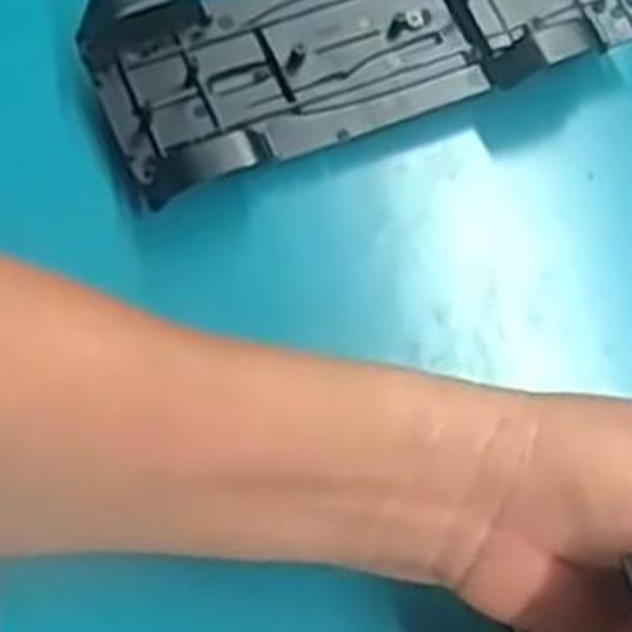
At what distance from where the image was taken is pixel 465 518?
33.7 centimetres

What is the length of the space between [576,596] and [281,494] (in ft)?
0.27

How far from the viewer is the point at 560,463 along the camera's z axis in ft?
1.08

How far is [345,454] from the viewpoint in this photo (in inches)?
13.37

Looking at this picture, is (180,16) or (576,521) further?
(180,16)

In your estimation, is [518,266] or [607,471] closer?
[607,471]

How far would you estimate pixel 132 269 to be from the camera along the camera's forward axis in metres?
0.42

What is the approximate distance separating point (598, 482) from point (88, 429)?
0.435 feet

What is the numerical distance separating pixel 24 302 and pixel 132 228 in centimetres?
9.1

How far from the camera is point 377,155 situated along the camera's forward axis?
470 mm

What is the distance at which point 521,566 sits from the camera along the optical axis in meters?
0.34

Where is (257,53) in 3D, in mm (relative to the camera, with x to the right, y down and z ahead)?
(-20, -91, 446)

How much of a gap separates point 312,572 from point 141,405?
0.266ft

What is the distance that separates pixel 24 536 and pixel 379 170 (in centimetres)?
18.6

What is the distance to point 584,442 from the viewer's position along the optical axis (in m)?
0.33

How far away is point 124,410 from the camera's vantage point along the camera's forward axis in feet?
1.11

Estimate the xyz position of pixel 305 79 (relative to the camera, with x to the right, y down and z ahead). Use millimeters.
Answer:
(-4, -82, 445)

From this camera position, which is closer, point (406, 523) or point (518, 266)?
point (406, 523)

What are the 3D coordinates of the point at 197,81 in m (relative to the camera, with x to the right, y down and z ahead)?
(-0.040, -0.080, 0.438)

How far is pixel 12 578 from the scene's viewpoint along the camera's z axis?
368mm

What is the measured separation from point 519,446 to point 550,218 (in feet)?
0.46
